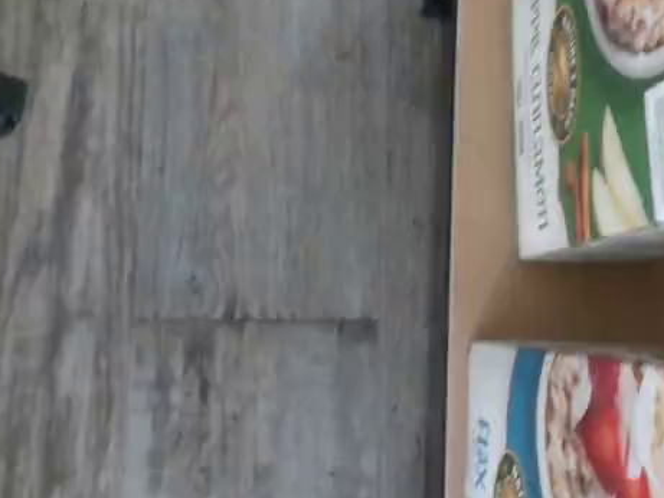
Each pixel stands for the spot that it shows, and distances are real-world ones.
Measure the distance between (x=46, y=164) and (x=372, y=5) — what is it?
0.655 ft

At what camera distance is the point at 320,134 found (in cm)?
47.9

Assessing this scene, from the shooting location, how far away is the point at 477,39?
402 mm

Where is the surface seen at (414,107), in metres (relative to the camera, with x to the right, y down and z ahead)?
(0.046, -0.079, 0.481)

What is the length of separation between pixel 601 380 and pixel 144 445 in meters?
0.29

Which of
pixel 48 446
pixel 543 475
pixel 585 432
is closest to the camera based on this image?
pixel 585 432

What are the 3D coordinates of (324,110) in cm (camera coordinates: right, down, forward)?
(-0.4, -7.7, 48.0)

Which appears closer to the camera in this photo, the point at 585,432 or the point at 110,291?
the point at 585,432

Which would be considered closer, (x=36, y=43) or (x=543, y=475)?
(x=543, y=475)

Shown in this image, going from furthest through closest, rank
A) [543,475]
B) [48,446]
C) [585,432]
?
1. [48,446]
2. [543,475]
3. [585,432]

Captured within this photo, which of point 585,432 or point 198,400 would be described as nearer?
point 585,432

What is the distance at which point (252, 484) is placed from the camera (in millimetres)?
459

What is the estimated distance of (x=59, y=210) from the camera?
18.64 inches

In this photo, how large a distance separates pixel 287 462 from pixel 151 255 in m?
0.13

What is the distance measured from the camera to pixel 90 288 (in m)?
0.47

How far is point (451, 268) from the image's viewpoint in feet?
1.29

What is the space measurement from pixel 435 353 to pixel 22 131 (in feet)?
0.83

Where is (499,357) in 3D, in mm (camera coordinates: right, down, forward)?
(64, 41, 331)

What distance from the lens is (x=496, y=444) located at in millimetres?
320

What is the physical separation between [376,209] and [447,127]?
6.1 cm

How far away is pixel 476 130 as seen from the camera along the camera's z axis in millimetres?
398

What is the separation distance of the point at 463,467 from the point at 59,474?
216 mm

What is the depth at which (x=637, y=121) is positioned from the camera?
248mm
